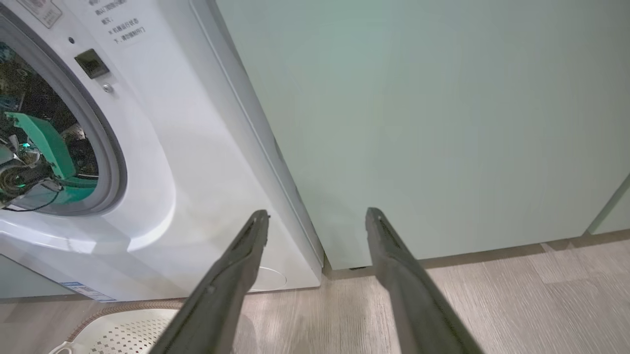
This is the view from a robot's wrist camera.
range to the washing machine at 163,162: 281 millimeters
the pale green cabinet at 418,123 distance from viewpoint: 231 millimeters
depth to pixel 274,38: 183 millimeters
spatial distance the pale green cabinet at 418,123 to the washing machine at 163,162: 285 millimeters
